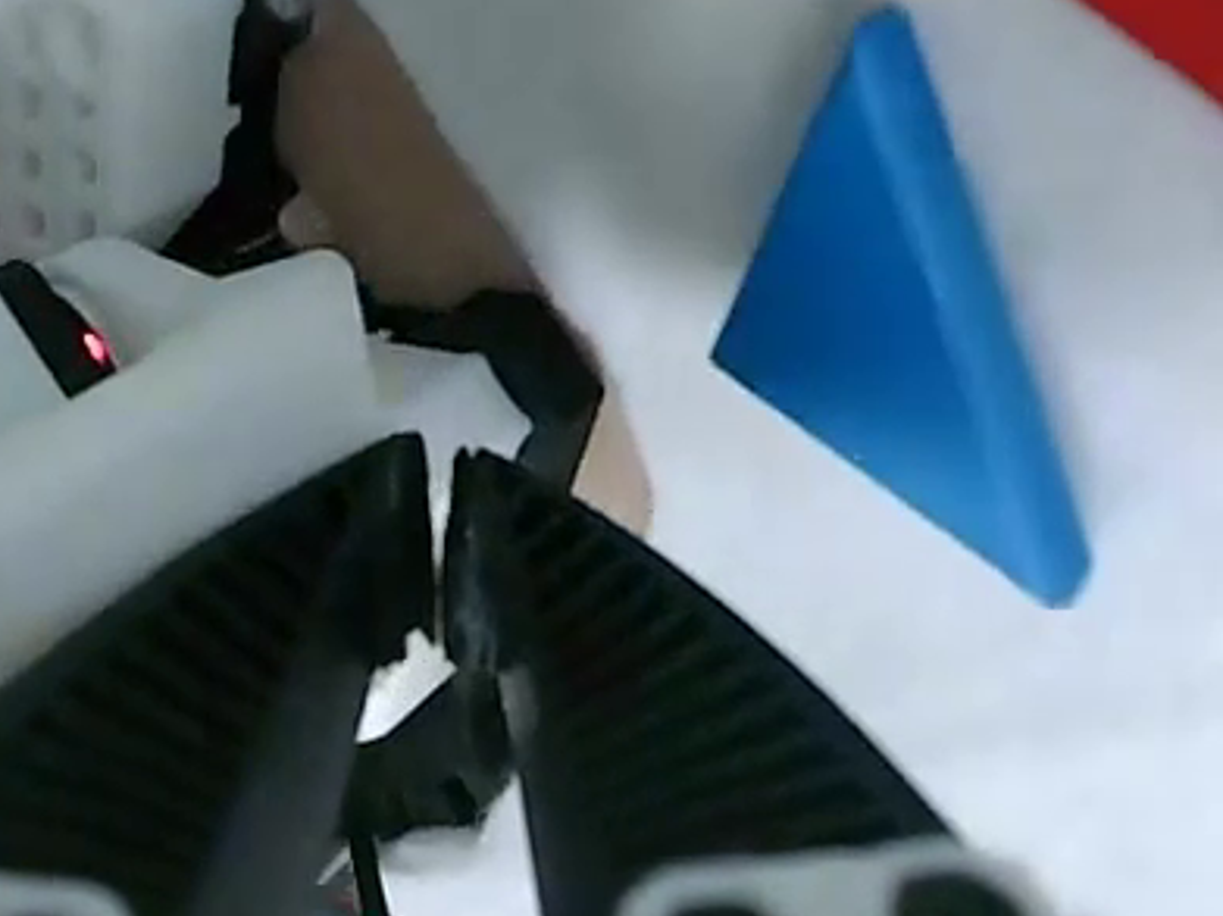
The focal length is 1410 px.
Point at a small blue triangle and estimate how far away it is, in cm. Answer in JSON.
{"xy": [899, 304], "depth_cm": 10.9}
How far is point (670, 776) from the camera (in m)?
0.087
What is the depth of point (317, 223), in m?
0.170
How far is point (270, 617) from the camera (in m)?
0.103
